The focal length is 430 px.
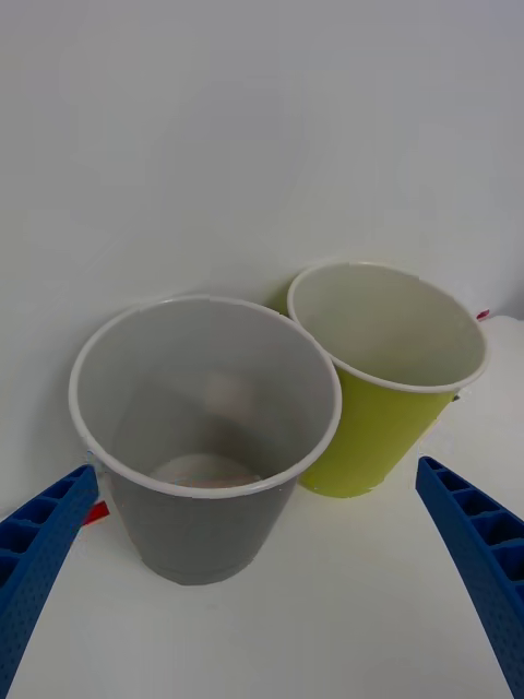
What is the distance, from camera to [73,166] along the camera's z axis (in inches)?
11.34

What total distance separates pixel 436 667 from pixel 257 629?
0.581 ft

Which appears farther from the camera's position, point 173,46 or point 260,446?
point 260,446

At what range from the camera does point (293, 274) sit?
0.474 m

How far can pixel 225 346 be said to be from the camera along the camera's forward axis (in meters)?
0.434

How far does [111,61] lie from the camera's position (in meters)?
0.265

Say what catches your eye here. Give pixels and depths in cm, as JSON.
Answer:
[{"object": "gray bin", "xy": [207, 438], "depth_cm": 51.8}]

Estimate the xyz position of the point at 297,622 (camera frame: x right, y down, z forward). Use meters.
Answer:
(0.037, 0.269, 0.423)

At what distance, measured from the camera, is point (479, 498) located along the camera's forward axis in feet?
0.378

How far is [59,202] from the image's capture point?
0.296m

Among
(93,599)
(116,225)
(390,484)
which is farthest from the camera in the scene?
(390,484)

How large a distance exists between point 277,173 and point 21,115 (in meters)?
0.205

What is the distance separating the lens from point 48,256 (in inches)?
12.29

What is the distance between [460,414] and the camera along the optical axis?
677 millimetres

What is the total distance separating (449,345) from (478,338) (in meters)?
0.044

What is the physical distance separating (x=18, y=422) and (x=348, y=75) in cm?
42.2

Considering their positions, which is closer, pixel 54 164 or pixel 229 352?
pixel 54 164

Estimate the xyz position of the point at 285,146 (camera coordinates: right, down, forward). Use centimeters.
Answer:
(2.2, -17.8, 37.1)
